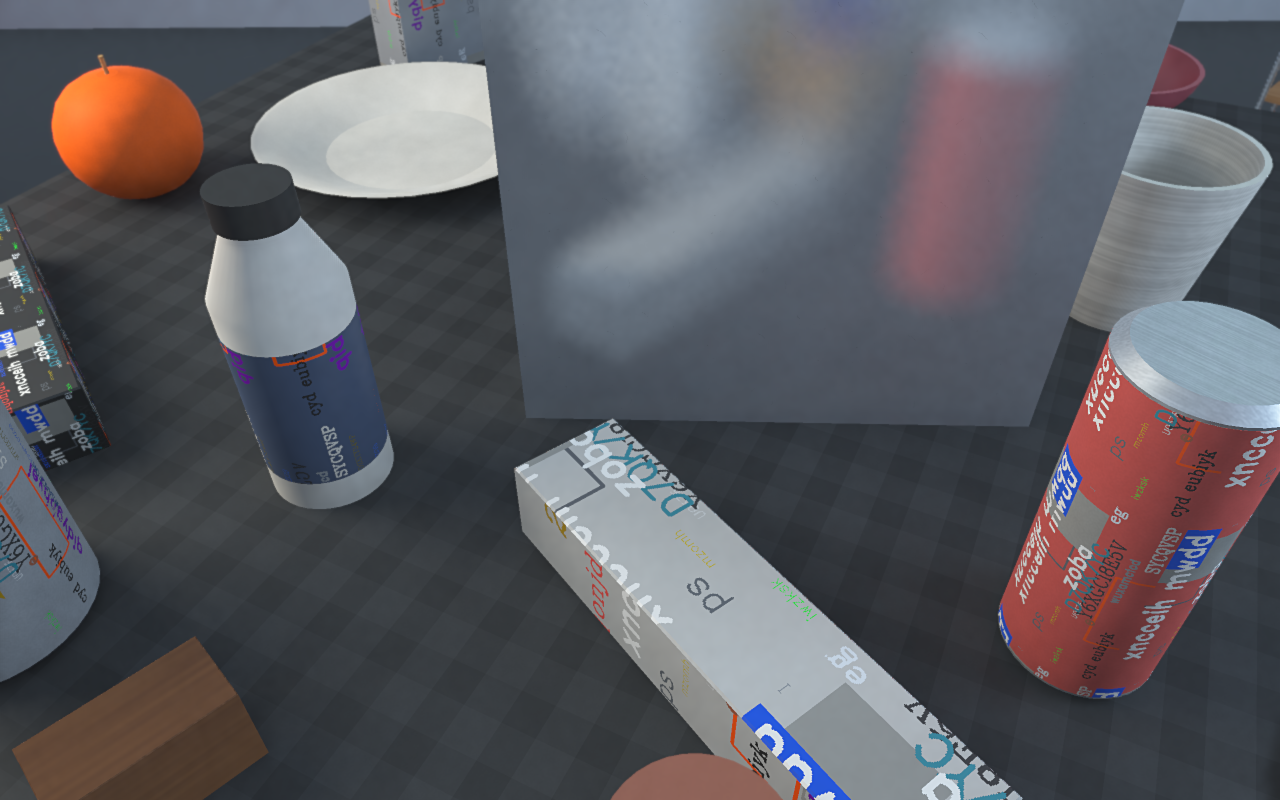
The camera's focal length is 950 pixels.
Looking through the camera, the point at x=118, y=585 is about 36.4 cm away.
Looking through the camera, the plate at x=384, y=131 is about 64.3 cm away.
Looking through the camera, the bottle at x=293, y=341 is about 33.7 cm away.
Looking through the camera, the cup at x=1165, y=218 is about 42.5 cm away.
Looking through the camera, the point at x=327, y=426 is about 36.6 cm away.
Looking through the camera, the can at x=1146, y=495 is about 26.2 cm away.
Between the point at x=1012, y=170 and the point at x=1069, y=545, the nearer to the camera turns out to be the point at x=1069, y=545.
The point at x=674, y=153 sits 34.4 cm from the camera.
